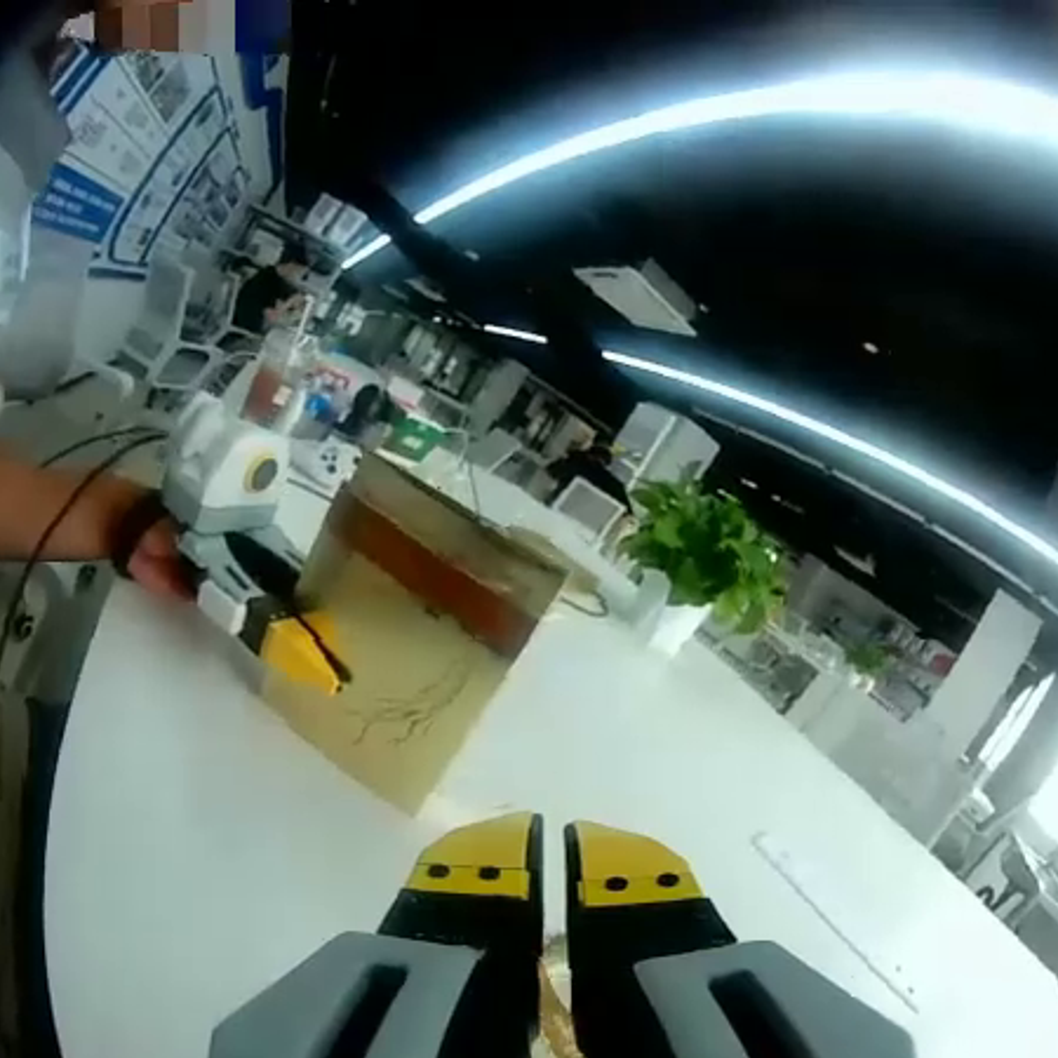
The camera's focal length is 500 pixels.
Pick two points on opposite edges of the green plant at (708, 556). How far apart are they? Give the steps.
Actual span ~ 34.1 cm
Endpoints: (643, 486), (767, 618)
Span in the image = sqrt((767 - 643)**2 + (618 - 486)**2) = 181 px
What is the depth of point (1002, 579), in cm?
400.3
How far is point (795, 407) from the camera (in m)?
4.006
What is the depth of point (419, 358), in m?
4.997
